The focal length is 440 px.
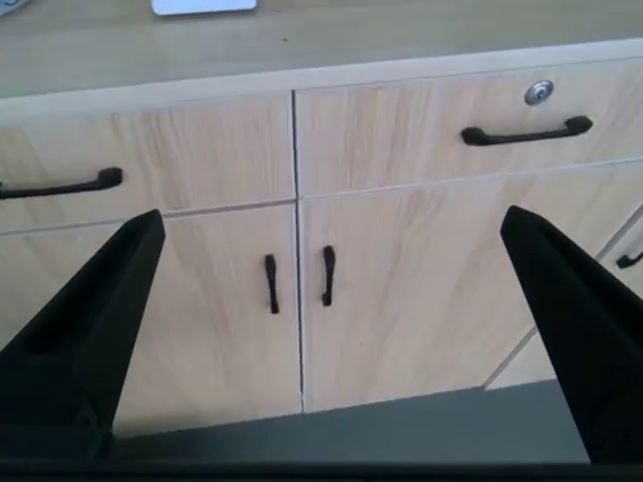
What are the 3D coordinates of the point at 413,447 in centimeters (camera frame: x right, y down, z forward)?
(21.5, 49.0, 104.9)

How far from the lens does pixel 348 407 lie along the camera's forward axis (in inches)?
43.47

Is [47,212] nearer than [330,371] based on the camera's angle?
Yes

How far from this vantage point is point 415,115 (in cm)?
38.4

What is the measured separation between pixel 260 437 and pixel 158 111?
0.930 meters

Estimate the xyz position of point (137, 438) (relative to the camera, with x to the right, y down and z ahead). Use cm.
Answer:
(-47.1, 50.4, 109.9)

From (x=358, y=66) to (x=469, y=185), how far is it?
209mm

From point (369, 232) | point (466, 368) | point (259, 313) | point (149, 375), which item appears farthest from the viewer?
point (466, 368)

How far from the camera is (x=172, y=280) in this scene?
0.542 m

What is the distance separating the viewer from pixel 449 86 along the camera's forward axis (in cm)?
36.6

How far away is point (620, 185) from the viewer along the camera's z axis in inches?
21.66

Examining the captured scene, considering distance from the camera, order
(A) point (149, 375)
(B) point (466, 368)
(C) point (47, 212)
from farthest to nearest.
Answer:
1. (B) point (466, 368)
2. (A) point (149, 375)
3. (C) point (47, 212)

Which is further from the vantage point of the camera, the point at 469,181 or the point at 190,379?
the point at 190,379

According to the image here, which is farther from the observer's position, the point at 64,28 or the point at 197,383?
the point at 197,383

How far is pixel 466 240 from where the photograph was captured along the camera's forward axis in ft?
1.914

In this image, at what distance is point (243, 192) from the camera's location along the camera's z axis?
42.9 cm

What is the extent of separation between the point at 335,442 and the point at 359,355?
1.103 feet

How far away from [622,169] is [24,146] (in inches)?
23.95

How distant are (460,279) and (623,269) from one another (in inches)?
11.47

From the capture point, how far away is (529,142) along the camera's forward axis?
44.0 cm

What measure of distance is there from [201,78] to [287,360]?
61.3 cm

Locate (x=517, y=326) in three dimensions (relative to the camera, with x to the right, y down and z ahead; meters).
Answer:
(0.377, 0.165, 0.866)

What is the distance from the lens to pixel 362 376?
953 mm
